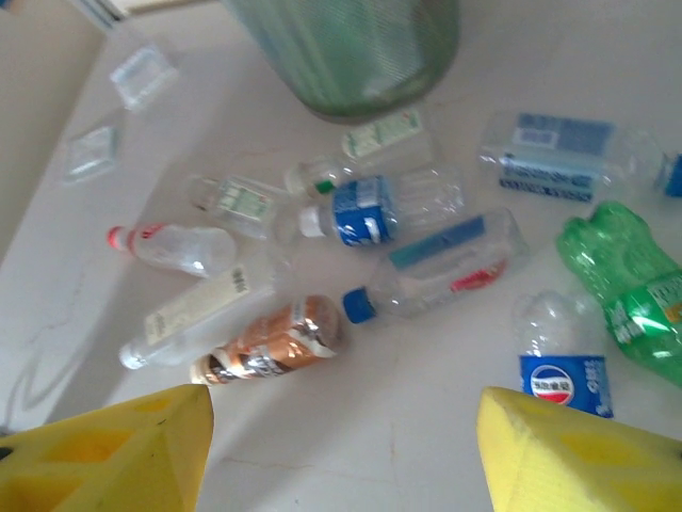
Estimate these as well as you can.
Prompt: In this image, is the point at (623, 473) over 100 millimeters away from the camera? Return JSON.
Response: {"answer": false}

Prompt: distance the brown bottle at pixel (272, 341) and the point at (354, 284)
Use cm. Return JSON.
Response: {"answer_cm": 10.2}

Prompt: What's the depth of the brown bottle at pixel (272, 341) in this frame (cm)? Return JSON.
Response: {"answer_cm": 36.8}

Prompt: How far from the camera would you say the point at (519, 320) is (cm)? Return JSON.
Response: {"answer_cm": 31.2}

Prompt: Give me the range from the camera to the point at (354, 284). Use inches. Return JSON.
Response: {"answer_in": 16.5}

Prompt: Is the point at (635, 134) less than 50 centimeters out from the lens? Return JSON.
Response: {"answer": true}

